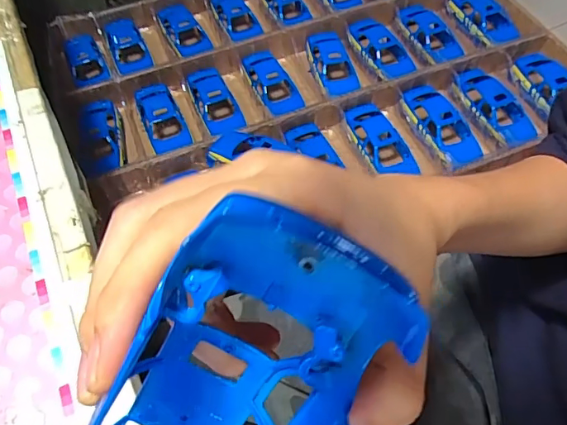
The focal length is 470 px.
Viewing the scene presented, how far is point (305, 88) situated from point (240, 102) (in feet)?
0.306

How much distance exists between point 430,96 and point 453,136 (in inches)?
2.33

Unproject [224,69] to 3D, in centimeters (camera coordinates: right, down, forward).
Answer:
(-8.3, -20.2, 66.1)

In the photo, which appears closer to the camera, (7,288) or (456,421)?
(7,288)

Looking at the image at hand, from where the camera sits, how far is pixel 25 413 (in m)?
0.213

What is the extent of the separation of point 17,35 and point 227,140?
0.729 ft

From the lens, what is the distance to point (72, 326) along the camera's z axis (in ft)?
0.772

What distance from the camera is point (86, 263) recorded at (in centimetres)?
25.4

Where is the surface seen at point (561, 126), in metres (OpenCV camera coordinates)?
(0.185, -0.058, 0.313)

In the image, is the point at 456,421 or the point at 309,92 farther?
the point at 309,92

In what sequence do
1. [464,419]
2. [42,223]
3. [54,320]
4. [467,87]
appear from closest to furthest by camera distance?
[54,320]
[42,223]
[464,419]
[467,87]

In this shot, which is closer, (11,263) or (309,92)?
(11,263)

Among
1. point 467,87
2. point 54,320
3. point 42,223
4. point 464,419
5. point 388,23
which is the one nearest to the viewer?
point 54,320

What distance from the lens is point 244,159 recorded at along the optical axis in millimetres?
140

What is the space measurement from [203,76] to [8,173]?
0.375 meters

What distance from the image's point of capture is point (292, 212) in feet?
0.342

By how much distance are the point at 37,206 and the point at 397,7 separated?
58.3 centimetres

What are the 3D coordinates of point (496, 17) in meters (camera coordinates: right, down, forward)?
(0.308, -0.282, 0.680)

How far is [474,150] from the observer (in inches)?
21.54

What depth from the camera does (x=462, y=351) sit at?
385mm

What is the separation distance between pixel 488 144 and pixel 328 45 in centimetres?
24.9

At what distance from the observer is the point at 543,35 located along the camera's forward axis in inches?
24.82

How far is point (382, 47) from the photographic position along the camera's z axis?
2.110 ft
